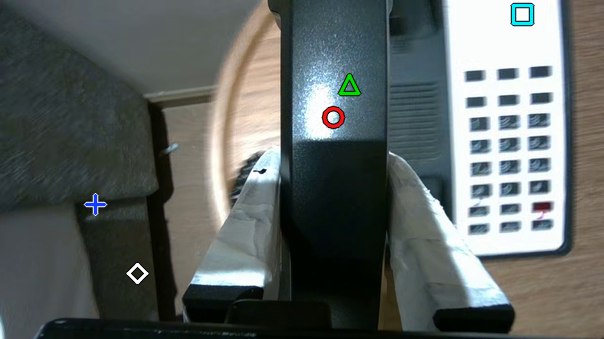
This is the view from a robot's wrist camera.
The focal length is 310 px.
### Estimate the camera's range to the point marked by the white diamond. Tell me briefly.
Roughly 64.0 centimeters from the viewpoint.

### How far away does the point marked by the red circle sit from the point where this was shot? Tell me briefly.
Approximately 9.0 centimeters.

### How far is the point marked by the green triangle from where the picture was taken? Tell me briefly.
Approximately 8.9 centimeters.

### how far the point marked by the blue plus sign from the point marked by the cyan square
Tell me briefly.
Roughly 63.7 centimeters in a straight line.

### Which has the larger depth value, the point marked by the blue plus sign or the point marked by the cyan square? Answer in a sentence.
That would be the point marked by the blue plus sign.

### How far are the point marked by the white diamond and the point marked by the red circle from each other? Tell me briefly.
~69.2 centimeters

